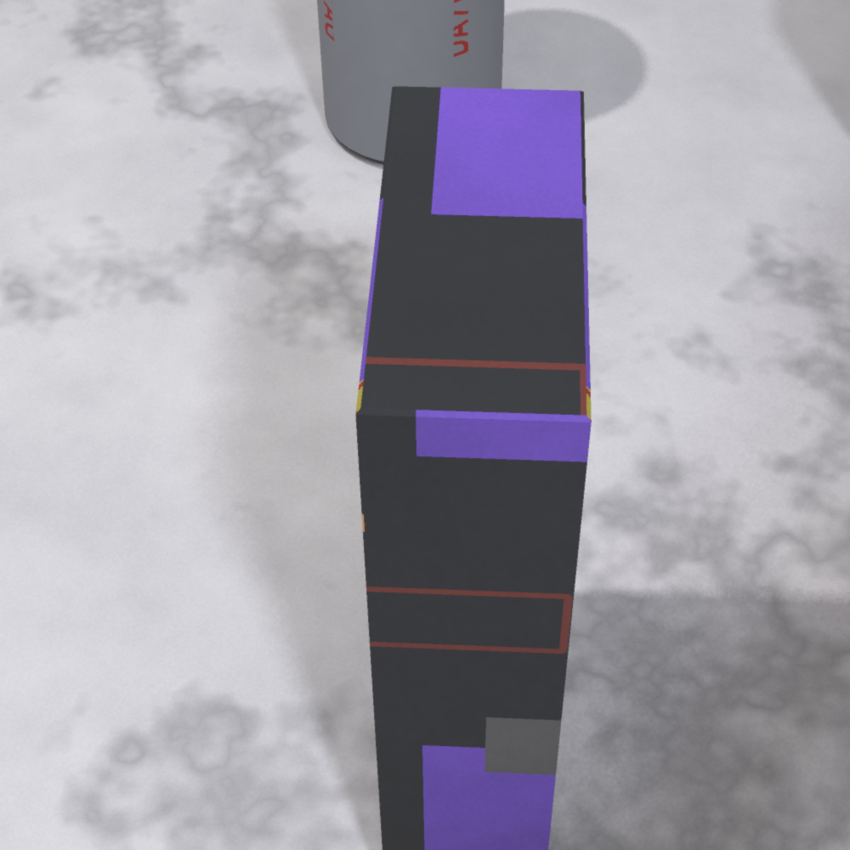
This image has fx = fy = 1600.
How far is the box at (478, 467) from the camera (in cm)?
27.5
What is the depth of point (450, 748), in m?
0.341
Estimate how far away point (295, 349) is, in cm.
52.1
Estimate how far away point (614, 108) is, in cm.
60.7
